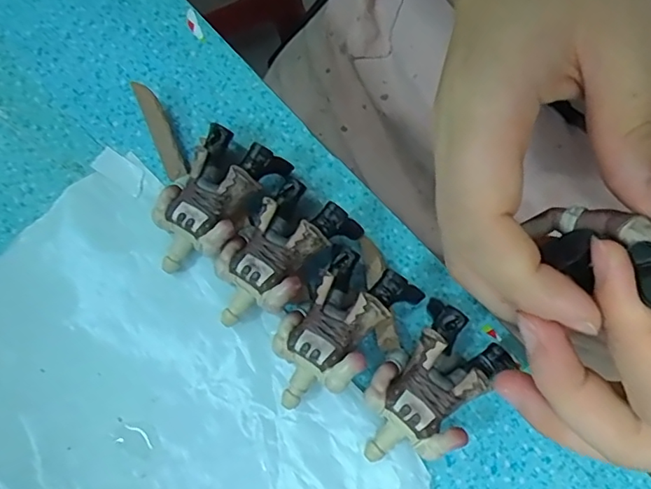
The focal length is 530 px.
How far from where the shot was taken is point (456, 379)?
188 mm

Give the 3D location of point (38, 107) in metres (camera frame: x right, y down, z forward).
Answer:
(-0.124, -0.059, 0.230)

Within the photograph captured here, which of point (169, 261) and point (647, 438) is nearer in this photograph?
point (647, 438)

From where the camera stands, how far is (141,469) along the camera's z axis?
19.4cm

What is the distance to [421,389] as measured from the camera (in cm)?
18.6

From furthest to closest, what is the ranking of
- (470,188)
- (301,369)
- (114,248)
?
1. (114,248)
2. (301,369)
3. (470,188)

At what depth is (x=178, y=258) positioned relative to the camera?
20.8 centimetres

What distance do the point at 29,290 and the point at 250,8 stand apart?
0.815 metres

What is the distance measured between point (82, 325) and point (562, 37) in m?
0.192

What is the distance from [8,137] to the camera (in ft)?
0.745

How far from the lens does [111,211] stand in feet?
0.720

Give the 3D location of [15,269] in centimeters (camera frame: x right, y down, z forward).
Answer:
(-12.3, 1.0, 21.2)

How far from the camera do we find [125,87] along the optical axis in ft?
0.773

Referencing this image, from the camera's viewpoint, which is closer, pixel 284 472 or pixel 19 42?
pixel 284 472

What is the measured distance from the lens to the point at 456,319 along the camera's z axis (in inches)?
7.61

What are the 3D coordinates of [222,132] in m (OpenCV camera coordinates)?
(-0.040, -0.044, 0.208)

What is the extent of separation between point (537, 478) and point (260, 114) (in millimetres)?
181

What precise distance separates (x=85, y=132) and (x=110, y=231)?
4.7 centimetres

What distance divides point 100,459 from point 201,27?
18.6 centimetres

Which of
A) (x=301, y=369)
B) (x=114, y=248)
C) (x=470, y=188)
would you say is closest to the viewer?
(x=470, y=188)

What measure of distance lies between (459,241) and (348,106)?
10.50 inches

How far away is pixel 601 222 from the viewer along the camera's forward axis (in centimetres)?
15.5

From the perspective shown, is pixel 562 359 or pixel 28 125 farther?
pixel 28 125
